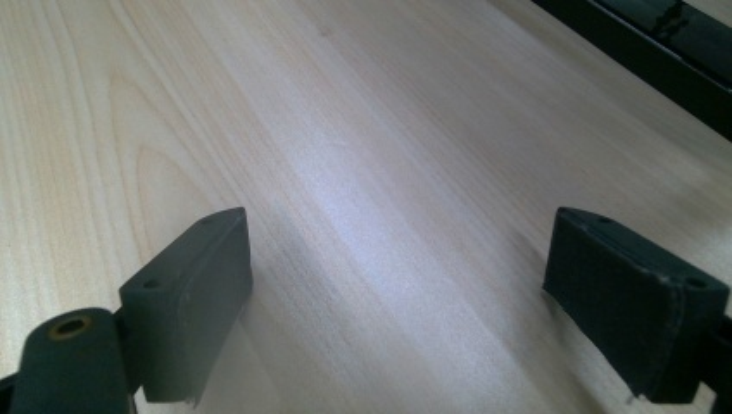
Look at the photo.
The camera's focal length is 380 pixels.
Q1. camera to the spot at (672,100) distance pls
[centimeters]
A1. 13.2

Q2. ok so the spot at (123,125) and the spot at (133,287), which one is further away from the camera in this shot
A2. spot at (123,125)

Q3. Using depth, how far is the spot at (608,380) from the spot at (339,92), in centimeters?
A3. 11.8

